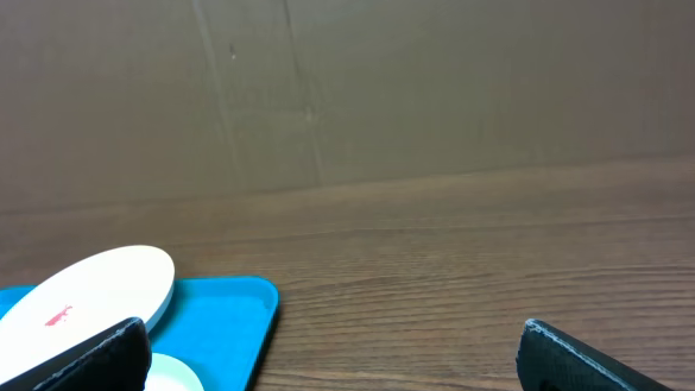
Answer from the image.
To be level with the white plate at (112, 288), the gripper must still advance 11.5 in.
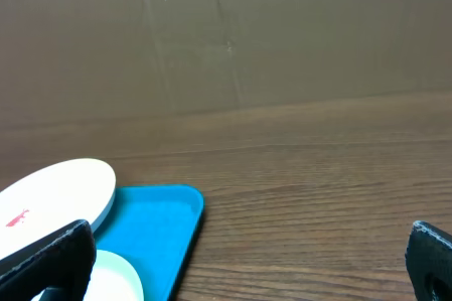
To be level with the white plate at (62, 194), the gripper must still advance 11.4 in.
